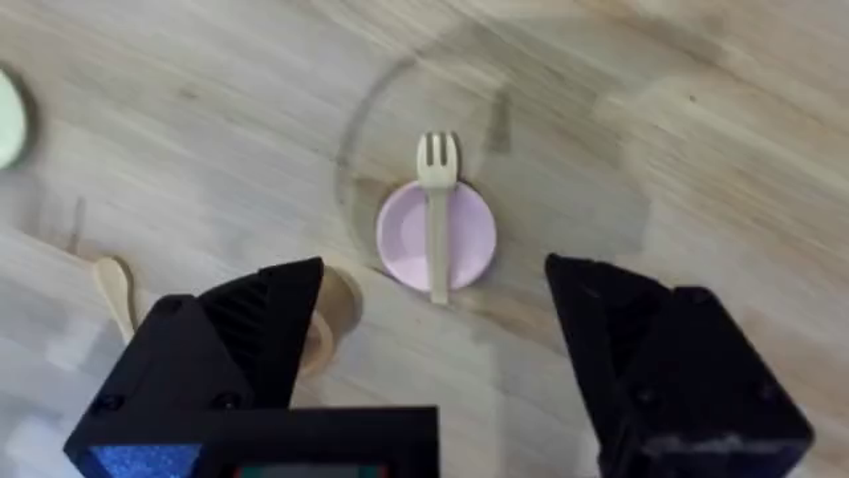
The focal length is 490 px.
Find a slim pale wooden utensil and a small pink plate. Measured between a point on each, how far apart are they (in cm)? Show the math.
Slim pale wooden utensil: at (438, 158), depth ≈ 30.3 cm
Small pink plate: at (402, 218), depth ≈ 32.7 cm
Offset across the image ≈ 4.4 cm
Depth offset = 32.7 - 30.3 = 2.4 cm
Total distance = √(offset across the image² + depth offset²) = √(4.4² + 2.4²) = 5.0 cm
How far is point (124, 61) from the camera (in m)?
0.318
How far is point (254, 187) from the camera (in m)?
0.333
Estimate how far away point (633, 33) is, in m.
0.293
